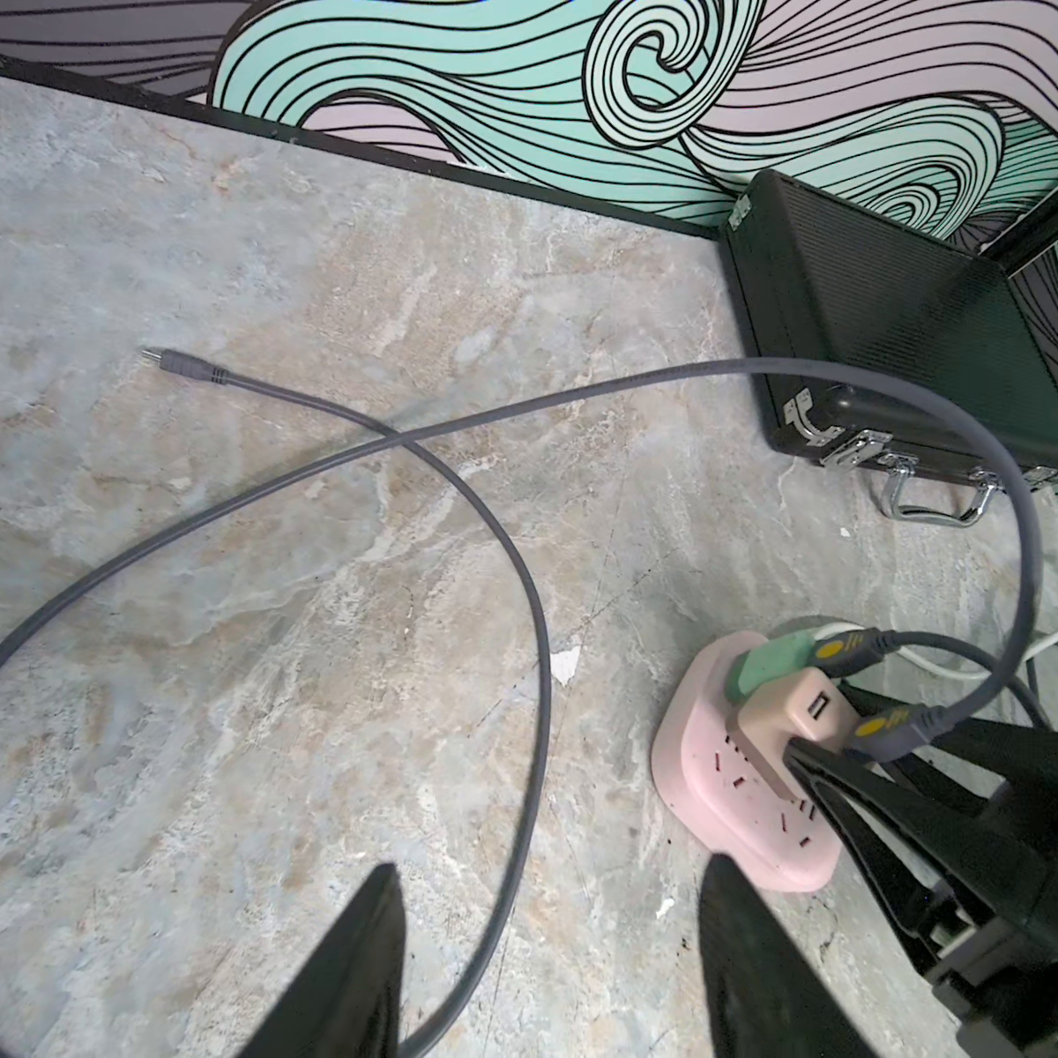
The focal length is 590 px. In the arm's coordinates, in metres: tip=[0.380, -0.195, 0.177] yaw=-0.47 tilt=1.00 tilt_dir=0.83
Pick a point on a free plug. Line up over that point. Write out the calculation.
Free plug: at (182, 364)
Spot straight below the gripper: (386, 870)
Error right in the image ≈ -0.119 m
Error up in the image ≈ 0.194 m
Image right, in the arm's axes = (cos(yaw), sin(yaw)) = (cos(-0.47), sin(-0.47)) = (0.892, -0.453)
Image up, in the arm's axes = (-sin(yaw), cos(yaw)) = (0.453, 0.892)
Move = error right · image right + error up · image up = -0.119 · (0.892, -0.453) + 0.194 · (0.453, 0.892) = (-0.018, 0.227) m
New position = tip + move = (0.380, -0.195) + (-0.018, 0.227) = (0.362, 0.032) m
Length of the move = √((-0.018)² + 0.227²) = 0.228 m
Lined up already (within 0.02 m)? 0.228 ≥ 0.02, so no
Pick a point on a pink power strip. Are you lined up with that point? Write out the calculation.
Pink power strip: at (726, 805)
Spot straight below the gripper: (386, 870)
Error right in the image ≈ 0.144 m
Error up in the image ≈ 0.024 m
Image right, in the arm's axes = (cos(yaw), sin(yaw)) = (cos(-0.47), sin(-0.47)) = (0.892, -0.453)
Image up, in the arm's axes = (-sin(yaw), cos(yaw)) = (0.453, 0.892)
Move = error right · image right + error up · image up = 0.144 · (0.892, -0.453) + 0.024 · (0.453, 0.892) = (0.139, -0.044) m
New position = tip + move = (0.380, -0.195) + (0.139, -0.044) = (0.519, -0.239) m
Length of the move = √(0.139² + (-0.044)²) = 0.146 m
Lined up (within 0.02 m)? 0.146 ≥ 0.02, so no
